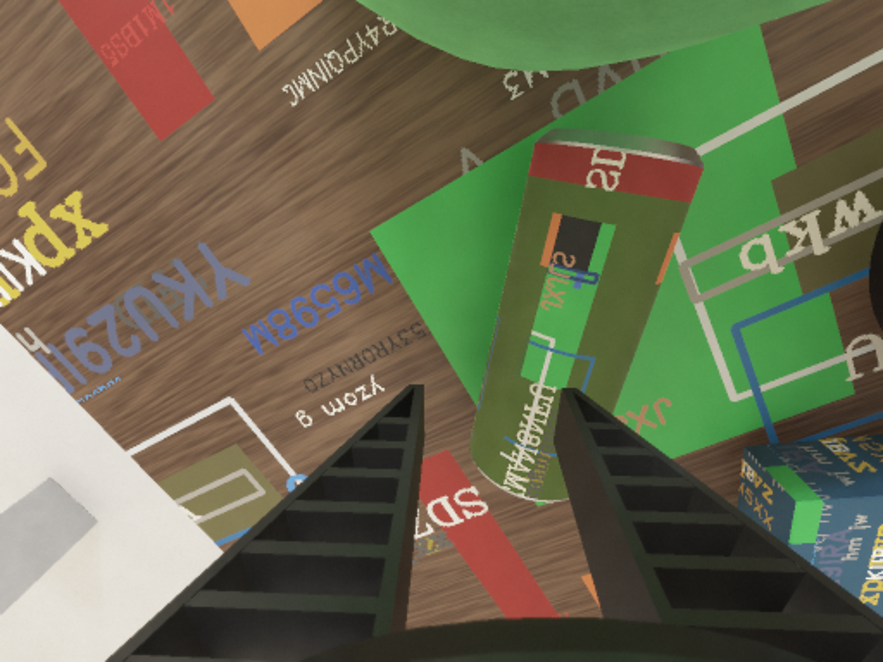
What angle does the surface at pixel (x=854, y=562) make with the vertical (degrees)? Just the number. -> 90
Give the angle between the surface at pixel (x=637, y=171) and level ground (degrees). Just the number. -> 1
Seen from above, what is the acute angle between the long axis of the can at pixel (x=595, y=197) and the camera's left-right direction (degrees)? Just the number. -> 81
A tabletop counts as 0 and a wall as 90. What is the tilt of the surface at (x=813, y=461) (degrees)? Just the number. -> 90
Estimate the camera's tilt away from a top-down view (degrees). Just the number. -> 23
